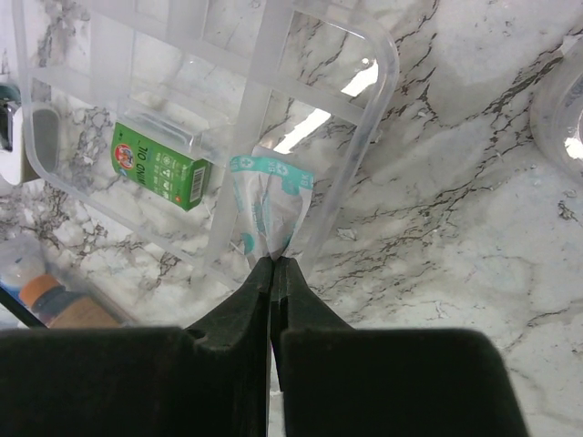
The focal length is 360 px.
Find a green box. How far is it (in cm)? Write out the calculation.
Location: (168, 173)
Endpoints: (111, 148), (205, 189)
Size in the image = √((205 - 111)² + (189 - 148)²) = 103 px
Real size ≈ 5.9 cm
Distance from the camera = focal length × real size / size in the image = 360 × 5.9 / 103 = 20.6 cm
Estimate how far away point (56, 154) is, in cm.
26.2
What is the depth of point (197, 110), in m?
0.203
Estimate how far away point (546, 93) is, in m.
0.138
